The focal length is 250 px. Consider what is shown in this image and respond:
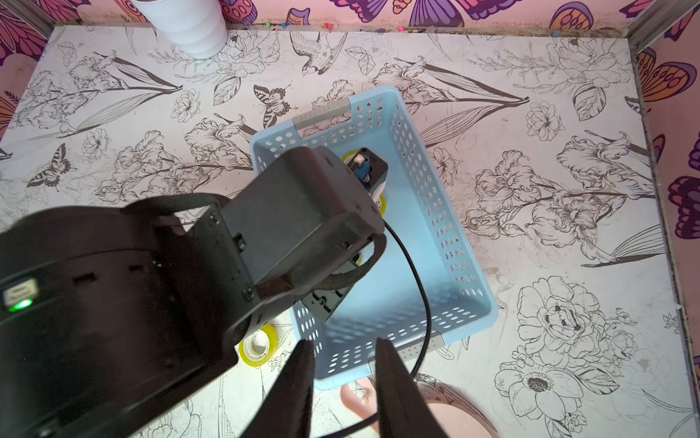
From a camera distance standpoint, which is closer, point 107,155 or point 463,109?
point 463,109

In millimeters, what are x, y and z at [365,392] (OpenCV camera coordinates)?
(28, 205, 305)

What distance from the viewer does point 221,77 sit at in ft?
1.509

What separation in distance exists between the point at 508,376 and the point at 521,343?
42 millimetres

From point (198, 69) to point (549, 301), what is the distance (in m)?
0.676

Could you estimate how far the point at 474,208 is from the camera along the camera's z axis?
0.364 metres

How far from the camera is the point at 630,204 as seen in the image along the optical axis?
1.138ft

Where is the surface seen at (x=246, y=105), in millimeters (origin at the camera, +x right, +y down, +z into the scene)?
(-174, -182, 440)

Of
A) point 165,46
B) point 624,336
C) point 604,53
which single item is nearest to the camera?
point 624,336

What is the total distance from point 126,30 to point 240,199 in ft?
2.161

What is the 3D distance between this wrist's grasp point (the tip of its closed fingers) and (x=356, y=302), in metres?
0.258

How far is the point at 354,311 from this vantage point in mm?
342

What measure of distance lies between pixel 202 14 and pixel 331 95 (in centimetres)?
23.9

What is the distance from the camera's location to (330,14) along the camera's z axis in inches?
18.68

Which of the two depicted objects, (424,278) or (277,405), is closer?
(277,405)

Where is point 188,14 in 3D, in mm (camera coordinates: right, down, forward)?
(-248, -297, 391)

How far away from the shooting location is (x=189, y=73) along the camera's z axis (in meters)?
0.468

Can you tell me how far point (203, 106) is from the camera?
44.8 centimetres

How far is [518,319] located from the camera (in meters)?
0.325

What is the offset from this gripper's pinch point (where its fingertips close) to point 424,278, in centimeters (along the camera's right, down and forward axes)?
(11.3, 3.3, 25.1)

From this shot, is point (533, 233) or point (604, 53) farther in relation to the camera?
point (604, 53)

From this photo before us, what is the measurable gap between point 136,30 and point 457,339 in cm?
76.6

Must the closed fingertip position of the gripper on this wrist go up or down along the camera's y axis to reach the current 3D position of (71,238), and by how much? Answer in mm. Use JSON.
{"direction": "up", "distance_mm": 43}

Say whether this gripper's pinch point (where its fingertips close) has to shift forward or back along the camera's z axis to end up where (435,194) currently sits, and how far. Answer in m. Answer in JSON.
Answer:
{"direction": "forward", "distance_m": 0.213}

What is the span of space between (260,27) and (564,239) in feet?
2.084

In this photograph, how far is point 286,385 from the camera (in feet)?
0.233

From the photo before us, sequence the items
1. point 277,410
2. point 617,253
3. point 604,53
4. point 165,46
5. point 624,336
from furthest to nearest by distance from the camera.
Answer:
point 165,46, point 604,53, point 617,253, point 624,336, point 277,410
